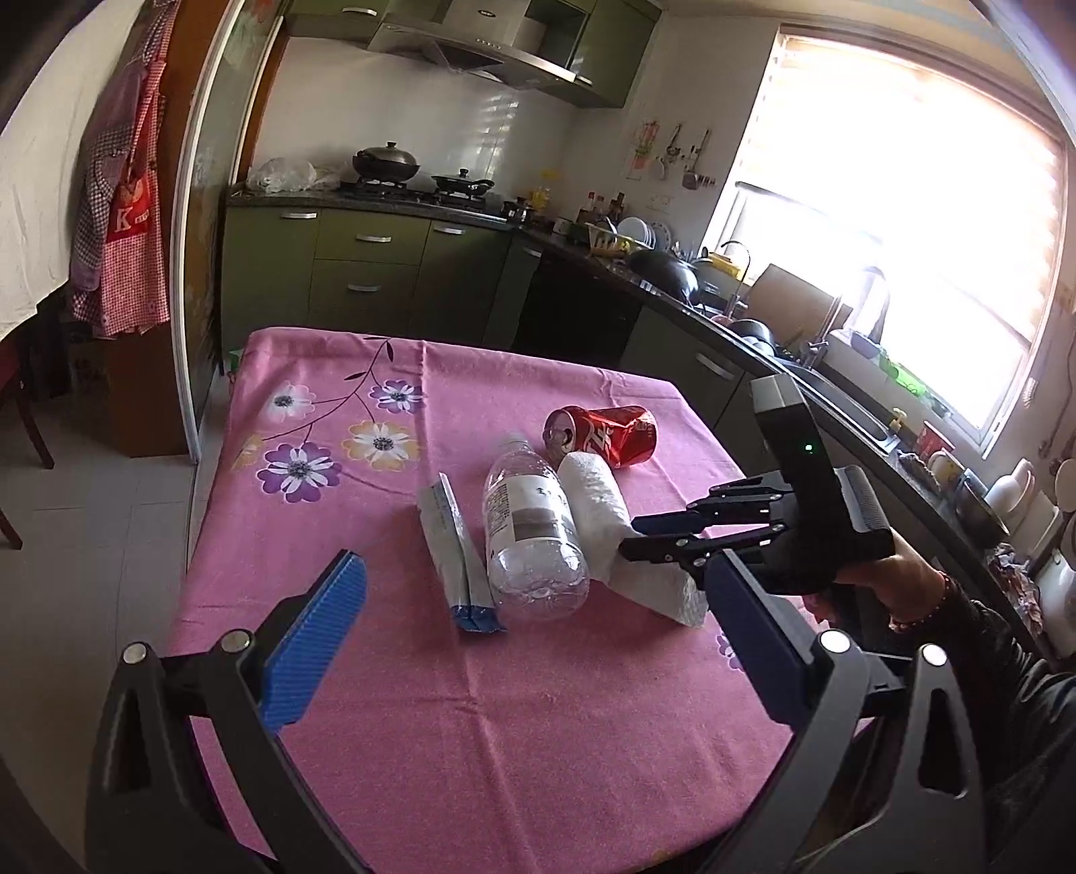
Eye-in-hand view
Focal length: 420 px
In the real world, how wide is the blue-and-white flat sachet? In centimetres, please. A rough figure will do.
Answer: Around 3 centimetres across.
How far into the scene is the blue-and-white flat sachet, counting from the camera? In centimetres, please. A rough figure will do.
Answer: It's roughly 26 centimetres from the lens.
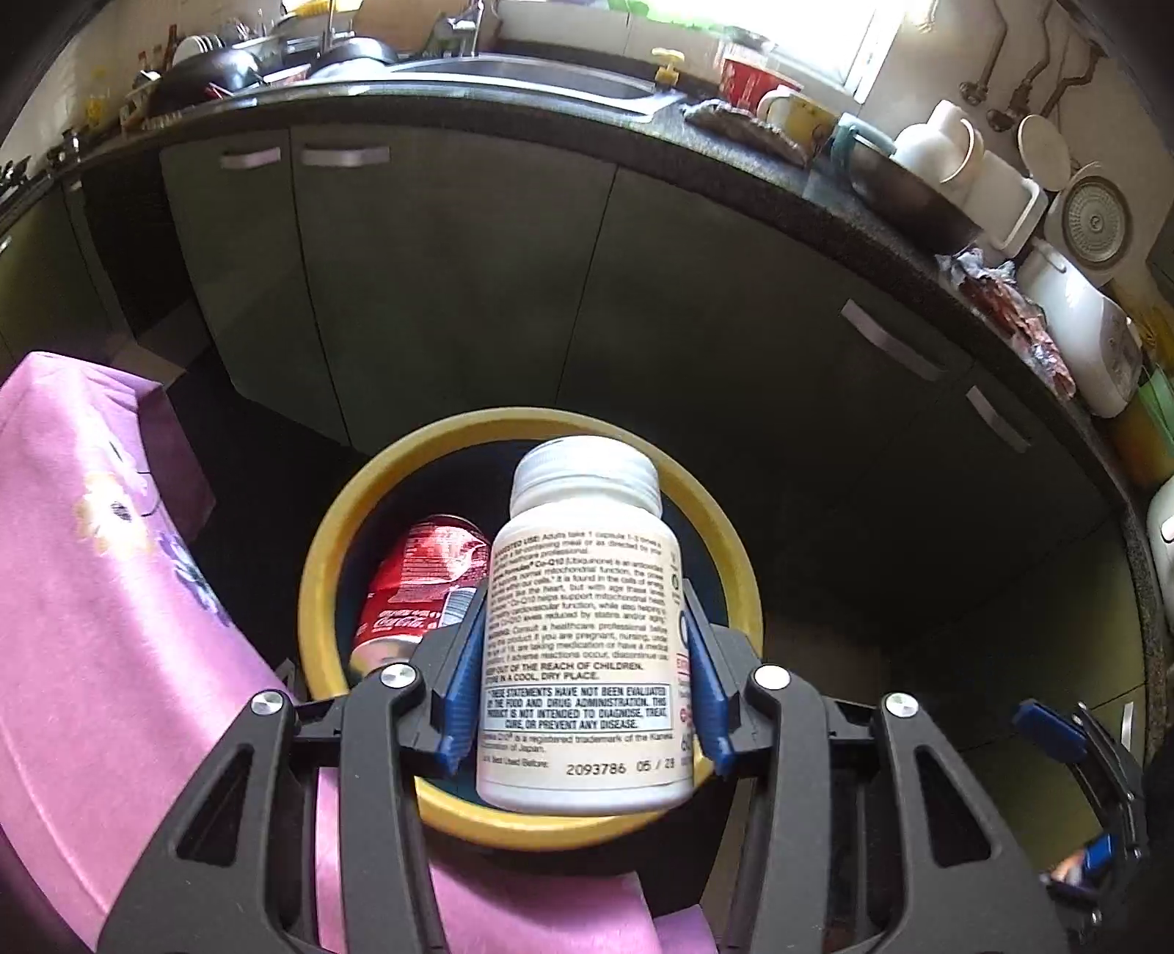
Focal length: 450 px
In the real world, how wide is the white pill bottle? In centimetres, please. A rough figure will do.
Answer: Around 4 centimetres across.
How far into the scene is the yellow-rimmed dark bin, counting from the camera? In centimetres, please. A rough figure will do.
Answer: It's roughly 18 centimetres from the lens.
